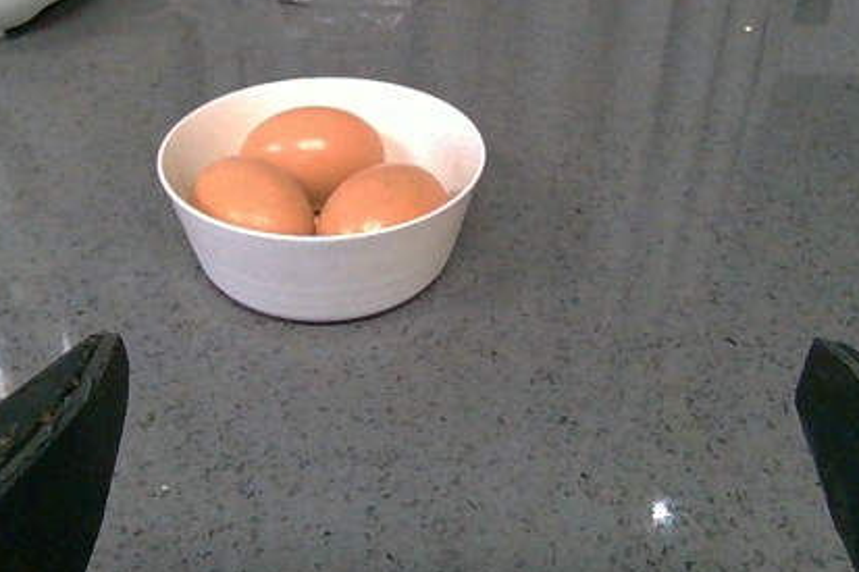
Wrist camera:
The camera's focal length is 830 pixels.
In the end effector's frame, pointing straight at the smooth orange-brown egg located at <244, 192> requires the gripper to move down.
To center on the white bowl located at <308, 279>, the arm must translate left.
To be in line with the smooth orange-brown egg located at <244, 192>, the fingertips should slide 0.06 m left.
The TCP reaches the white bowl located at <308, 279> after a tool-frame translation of 0.03 m left, 0.09 m down and 0.14 m forward.
